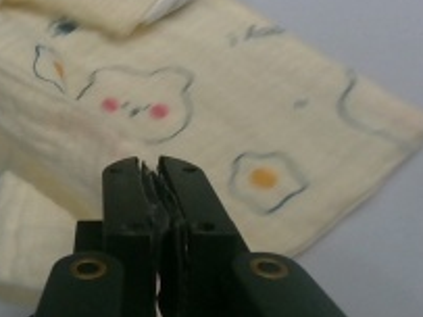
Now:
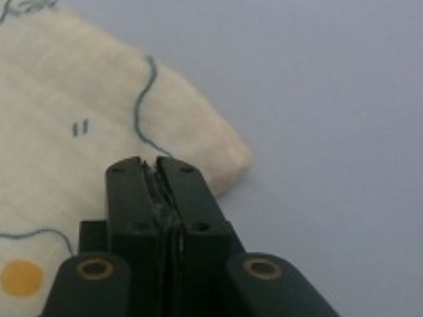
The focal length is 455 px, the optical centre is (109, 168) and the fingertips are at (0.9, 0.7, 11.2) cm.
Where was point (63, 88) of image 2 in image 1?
[289, 81]
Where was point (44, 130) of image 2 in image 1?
[276, 102]
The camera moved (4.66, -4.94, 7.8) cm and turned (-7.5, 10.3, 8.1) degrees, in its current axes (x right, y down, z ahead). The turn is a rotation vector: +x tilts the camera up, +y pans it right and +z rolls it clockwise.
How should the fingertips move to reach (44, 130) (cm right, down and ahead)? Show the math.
Match in image 1: (276, 102)
Lens distortion: small
With the camera's turn undone = (276, 102) rotated by (7.5, -10.3, -8.1) degrees = (177, 27)
Shift in x = 177 − 44 = 133 px
Pixels from centre = 177 − 109 = 68 px
Depth = (focal length × move right − pixels from centre × move ahead) / shift = (455 × 4.66 − 68 × 7.8) / 133 = (2120.3 − 530.4) / 133 = 1589.9 / 133 = 12.0 cm
Right of the camera = (x − centre x) × depth / focal length = (44 − 109) × 12.0 / 455 = -1.7 cm
Down from the camera = (y − centre y) × depth / focal length = (130 − 168) × 12.0 / 455 = -1.0 cm
Offset = (right, down, depth) − fingertips = (-1.7, -1.0, 12.0) − (0.9, 0.7, 11.2) = (-2.6, -1.7, 0.8) cm
Between the fingers? maybe
